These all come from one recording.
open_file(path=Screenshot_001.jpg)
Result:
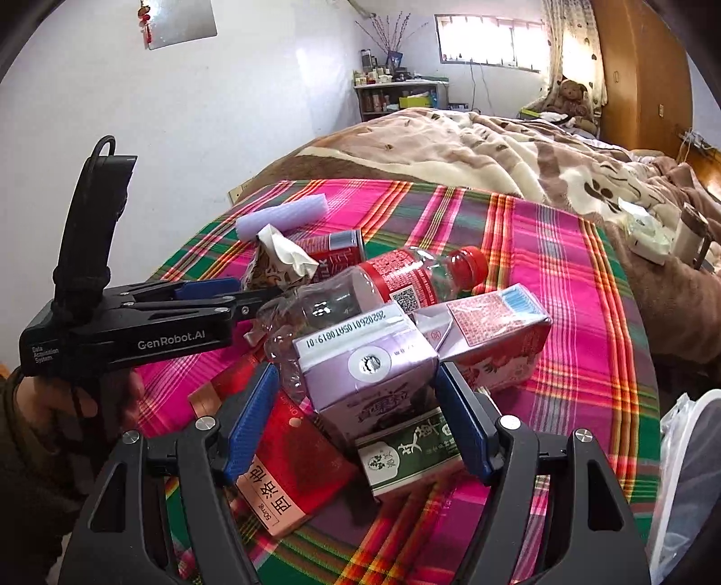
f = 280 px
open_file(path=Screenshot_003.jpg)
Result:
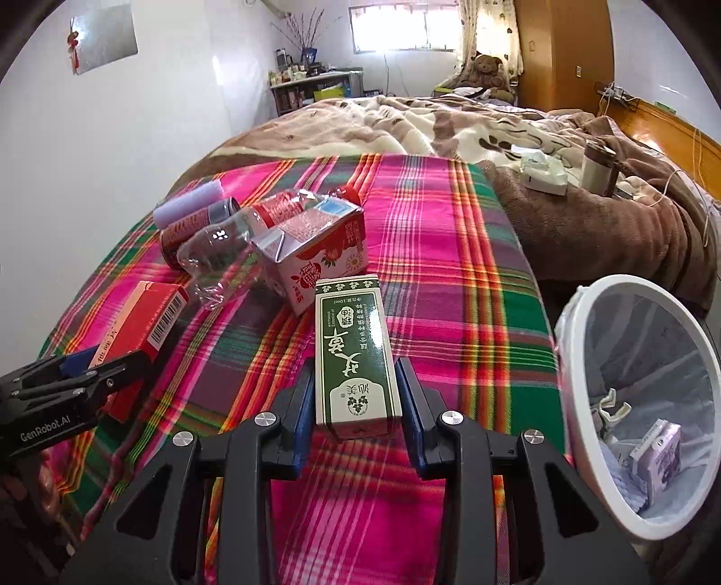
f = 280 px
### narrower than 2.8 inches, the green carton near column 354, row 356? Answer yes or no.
yes

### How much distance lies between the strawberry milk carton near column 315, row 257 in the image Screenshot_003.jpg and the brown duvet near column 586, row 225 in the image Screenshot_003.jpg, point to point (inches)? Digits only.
20.8

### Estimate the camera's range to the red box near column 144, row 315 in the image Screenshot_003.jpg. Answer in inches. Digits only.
6.2

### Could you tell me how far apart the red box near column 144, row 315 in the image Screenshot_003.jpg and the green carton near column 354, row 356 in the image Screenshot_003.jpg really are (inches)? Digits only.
6.2

